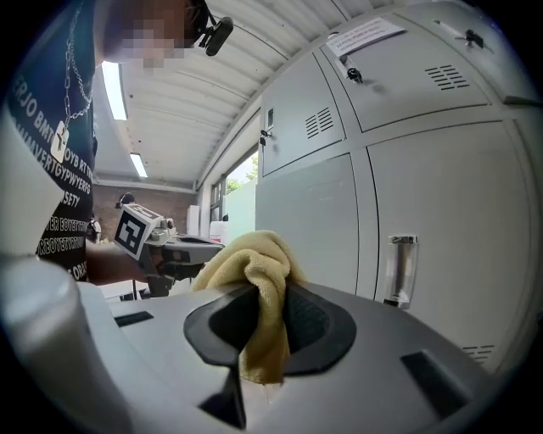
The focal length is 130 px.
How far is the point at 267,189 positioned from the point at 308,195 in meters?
0.143

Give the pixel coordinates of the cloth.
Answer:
(255,280)

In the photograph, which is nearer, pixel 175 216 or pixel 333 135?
pixel 333 135

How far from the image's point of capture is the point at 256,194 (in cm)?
40.9

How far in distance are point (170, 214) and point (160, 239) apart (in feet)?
16.134

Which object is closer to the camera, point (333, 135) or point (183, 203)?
point (333, 135)

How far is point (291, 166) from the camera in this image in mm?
308

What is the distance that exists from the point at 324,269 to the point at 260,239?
0.177 m

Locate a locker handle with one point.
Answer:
[399,267]

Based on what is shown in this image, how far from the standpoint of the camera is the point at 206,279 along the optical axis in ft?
0.309

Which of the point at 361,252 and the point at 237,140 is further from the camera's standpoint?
the point at 237,140

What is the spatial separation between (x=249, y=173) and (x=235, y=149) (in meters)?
0.503

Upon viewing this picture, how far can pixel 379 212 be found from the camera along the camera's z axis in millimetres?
159

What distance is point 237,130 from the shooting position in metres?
1.721

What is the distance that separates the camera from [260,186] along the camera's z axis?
0.395 meters

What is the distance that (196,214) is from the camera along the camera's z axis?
344.2cm

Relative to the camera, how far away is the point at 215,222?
1583mm

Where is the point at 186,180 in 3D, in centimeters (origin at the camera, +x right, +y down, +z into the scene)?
(-310.7, -125.5, 401.5)

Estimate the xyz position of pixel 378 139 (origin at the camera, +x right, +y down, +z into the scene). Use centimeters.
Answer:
(17.5, -12.6, 15.6)
